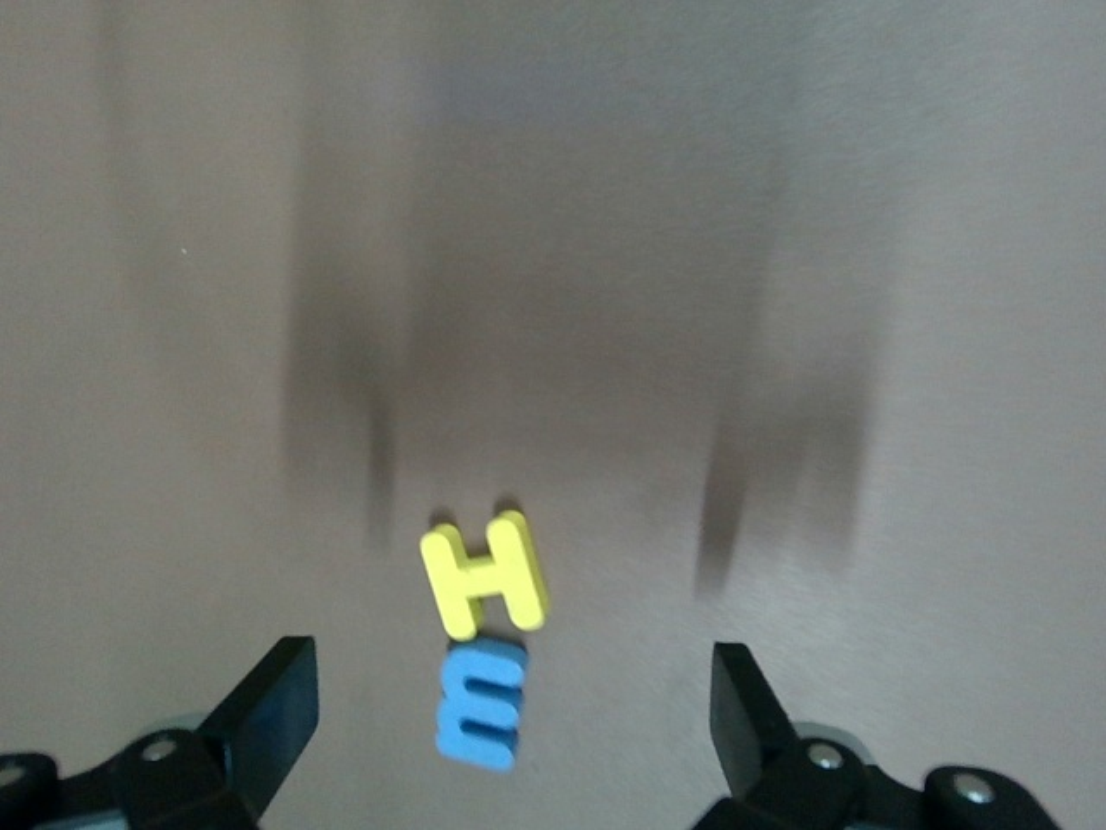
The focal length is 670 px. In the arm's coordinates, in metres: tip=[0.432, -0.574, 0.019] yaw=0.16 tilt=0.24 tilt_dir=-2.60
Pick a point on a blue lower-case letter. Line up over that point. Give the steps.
Blue lower-case letter: pixel (481, 670)
Spot straight below the gripper: (539, 631)
Offset right in the picture ≈ -0.017 m
Offset up in the picture ≈ -0.012 m
Picture right, in the arm's axes = (cos(yaw), sin(yaw)) = (cos(0.16), sin(0.16)) = (0.987, 0.159)
Picture up, in the arm's axes = (-sin(yaw), cos(yaw)) = (-0.159, 0.987)
Move = offset right * picture right + offset up * picture up = -0.017 * (0.987, 0.159) + (-0.012) * (-0.159, 0.987) = (-0.015, -0.015) m
Target = tip + move = (0.432, -0.574) + (-0.015, -0.015) = (0.417, -0.589) m
Length of the move = sqrt((-0.015)^2 + (-0.015)^2) = 0.021 m
Already lined up (within 0.02 m)? 0.021 >= 0.02, so no
